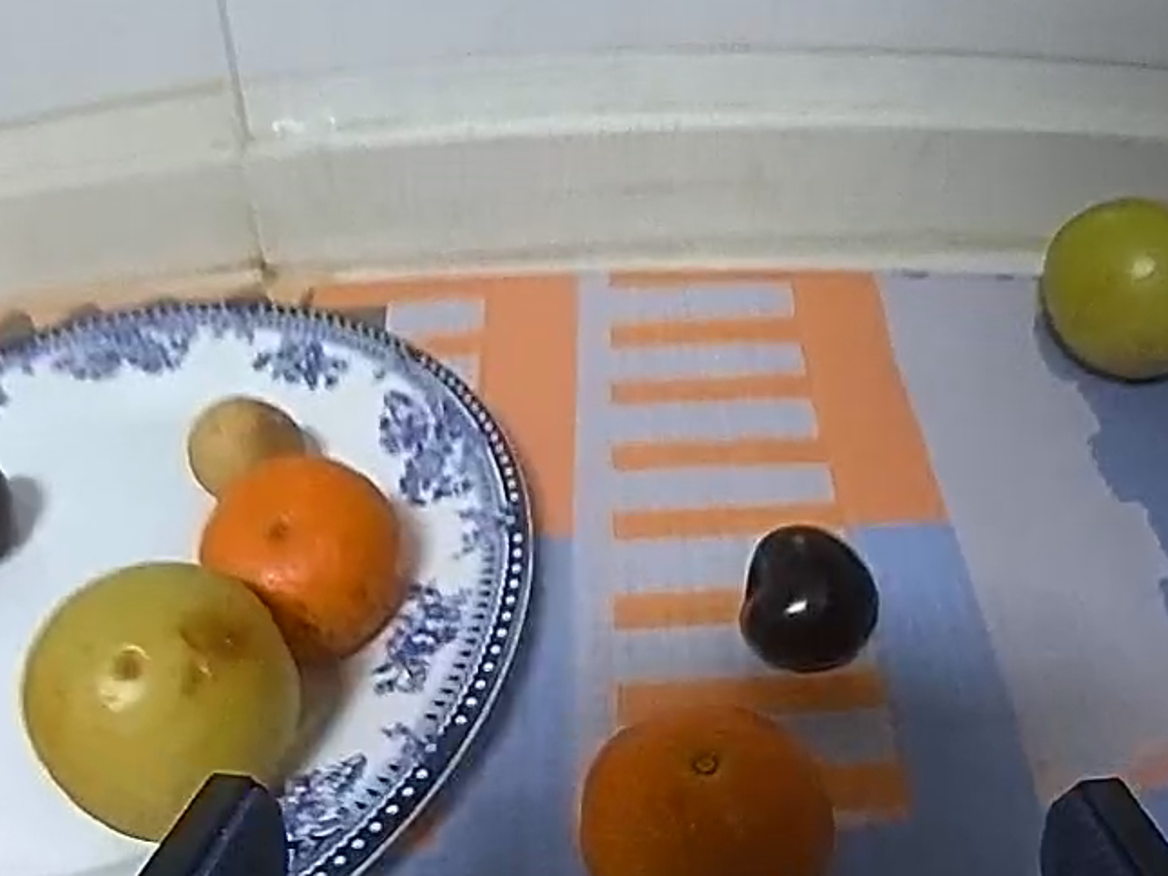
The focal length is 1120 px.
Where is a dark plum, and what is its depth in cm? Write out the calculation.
Location: (810, 599)
Endpoints: (810, 525), (810, 674)
Apparent size = 674 - 525 = 149 px
Real size ≈ 2.9 cm
Depth = focal length * real size / apparent size = 1120 * 2.9 / 149 = 21.8 cm
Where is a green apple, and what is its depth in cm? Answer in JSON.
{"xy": [1129, 285], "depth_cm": 26.8}
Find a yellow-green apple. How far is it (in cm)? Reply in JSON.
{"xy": [162, 692], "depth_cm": 15.9}
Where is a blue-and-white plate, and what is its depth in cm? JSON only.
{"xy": [422, 712], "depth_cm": 19.7}
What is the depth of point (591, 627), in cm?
22.8
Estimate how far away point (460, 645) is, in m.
0.21
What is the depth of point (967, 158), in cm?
33.1
